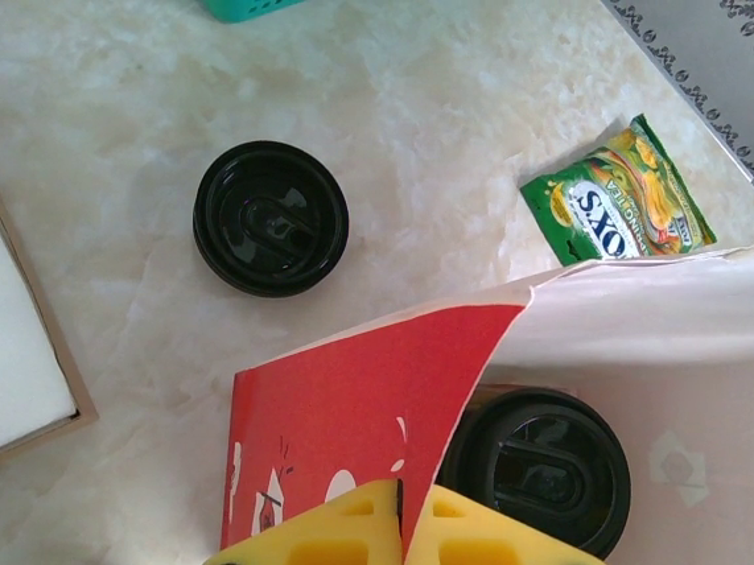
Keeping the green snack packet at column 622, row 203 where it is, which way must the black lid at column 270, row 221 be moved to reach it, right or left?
right
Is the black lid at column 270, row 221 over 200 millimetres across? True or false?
false
